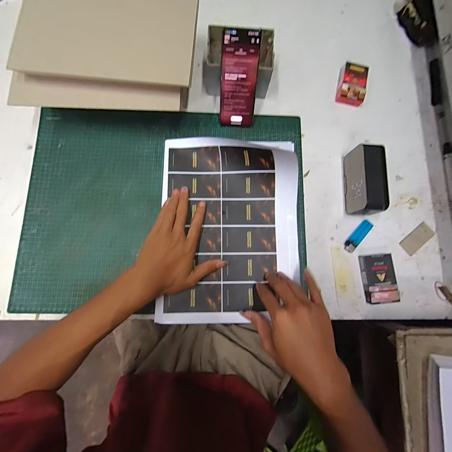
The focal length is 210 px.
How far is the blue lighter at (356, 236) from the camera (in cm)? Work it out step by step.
Edge pixels: (369, 221), (345, 250)
Real size across the view ≈ 8.2 cm
Apparent size = √((369 − 345)² + (250 − 221)²) = 38 px
Distance from the camera = focal length × real size / apparent size = 210 × 8.2 / 38 = 45.3 cm
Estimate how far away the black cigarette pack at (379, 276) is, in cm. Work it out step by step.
Edge pixels: (374, 254), (383, 303)
Real size across the view ≈ 10.5 cm
Apparent size = √((383 − 374)² + (303 − 254)²) = 50 px
Distance from the camera = focal length × real size / apparent size = 210 × 10.5 / 50 = 44.1 cm
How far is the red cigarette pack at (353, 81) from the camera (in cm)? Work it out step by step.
Edge pixels: (356, 63), (347, 105)
Real size across the view ≈ 10.3 cm
Apparent size = √((356 − 347)² + (105 − 63)²) = 43 px
Distance from the camera = focal length × real size / apparent size = 210 × 10.3 / 43 = 50.3 cm
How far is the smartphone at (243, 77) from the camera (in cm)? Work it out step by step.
Edge pixels: (242, 28), (236, 125)
Real size across the view ≈ 20.1 cm
Apparent size = √((242 − 236)² + (125 − 28)²) = 97 px
Distance from the camera = focal length × real size / apparent size = 210 × 20.1 / 97 = 43.5 cm
